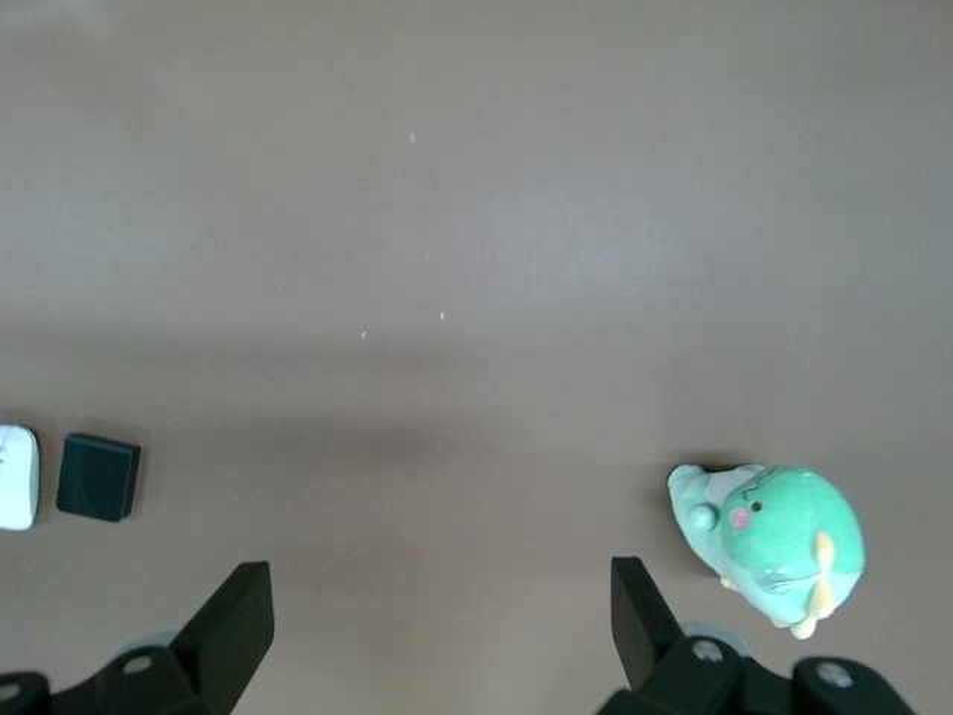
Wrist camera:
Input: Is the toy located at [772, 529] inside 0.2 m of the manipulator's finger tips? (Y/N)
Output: N.
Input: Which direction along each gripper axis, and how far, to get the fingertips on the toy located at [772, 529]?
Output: 0.240 m right, 0.104 m down and 0.268 m forward.
